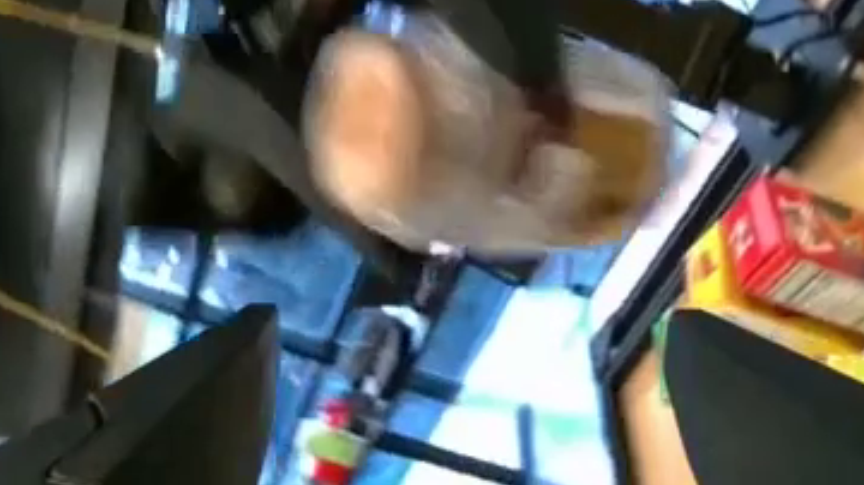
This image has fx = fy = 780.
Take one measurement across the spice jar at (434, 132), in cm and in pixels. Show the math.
Actual size ≈ 6.5 cm
Endpoints: (306, 110), (663, 173)
Size in the image = √((663 - 306)² + (173 - 110)²) = 363 px
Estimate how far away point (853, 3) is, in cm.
65.6
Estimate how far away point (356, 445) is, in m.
2.739
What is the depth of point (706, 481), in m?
0.094
